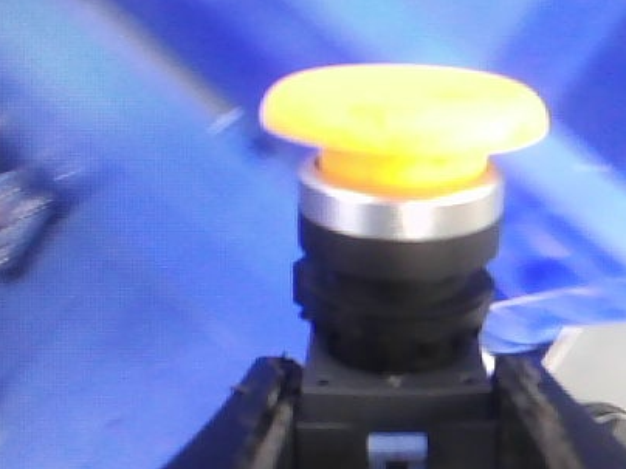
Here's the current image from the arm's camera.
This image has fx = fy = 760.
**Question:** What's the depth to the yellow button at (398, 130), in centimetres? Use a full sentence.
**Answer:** From the lens, the yellow button at (398, 130) is about 9.8 centimetres away.

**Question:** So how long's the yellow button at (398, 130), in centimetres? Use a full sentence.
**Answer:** Taking its longest dimension, the yellow button at (398, 130) measures about 3.9 centimetres.

